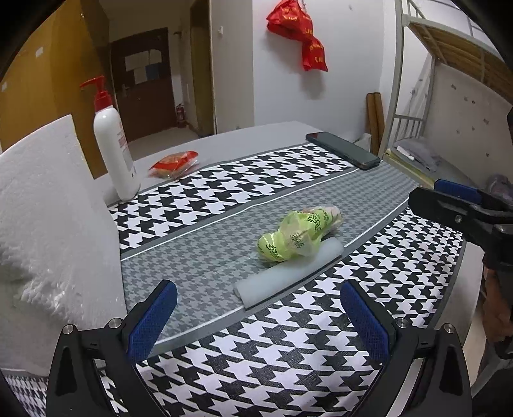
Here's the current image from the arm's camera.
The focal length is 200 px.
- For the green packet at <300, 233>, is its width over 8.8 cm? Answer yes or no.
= no
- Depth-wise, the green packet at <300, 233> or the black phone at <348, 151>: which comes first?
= green packet
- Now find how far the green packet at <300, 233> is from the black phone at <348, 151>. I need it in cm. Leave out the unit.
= 28.5
